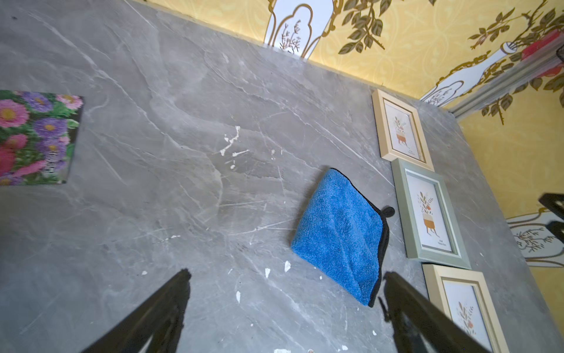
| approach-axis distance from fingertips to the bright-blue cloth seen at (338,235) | 16.2 cm. |
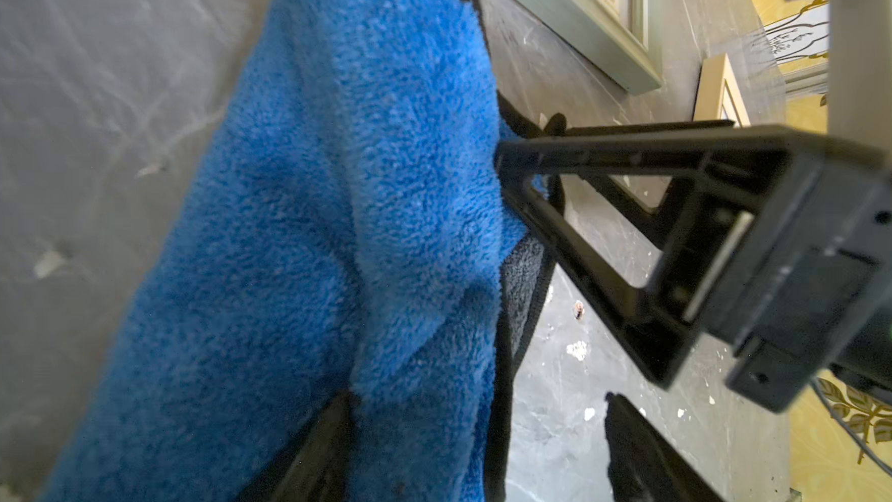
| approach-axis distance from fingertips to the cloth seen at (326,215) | 2.5 cm. |
